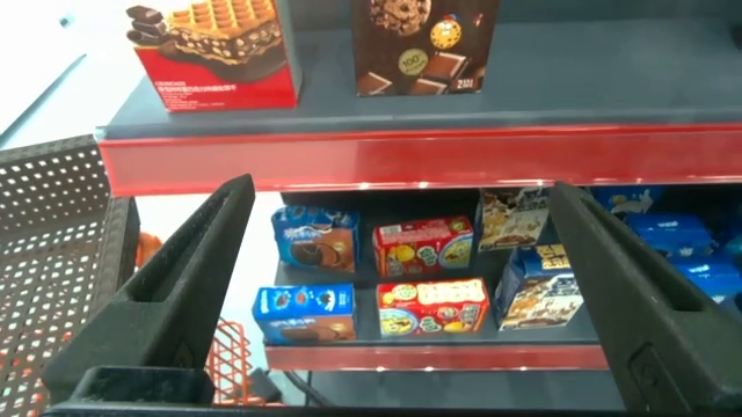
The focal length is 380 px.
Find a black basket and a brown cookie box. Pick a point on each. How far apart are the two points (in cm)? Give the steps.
Black basket: pixel (67, 226), depth ≈ 37.3 cm
Brown cookie box: pixel (455, 70), depth ≈ 25.5 cm
Offset across the image ≈ 37.4 cm
Depth offset = 37.3 - 25.5 = 11.8 cm
Distance = √(offset across the image² + depth offset²) = √(37.4² + 11.8²) = 39.2 cm
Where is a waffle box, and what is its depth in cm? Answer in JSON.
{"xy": [537, 293], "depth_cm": 49.2}
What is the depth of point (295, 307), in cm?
51.5
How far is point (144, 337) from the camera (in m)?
0.071
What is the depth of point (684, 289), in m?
0.082
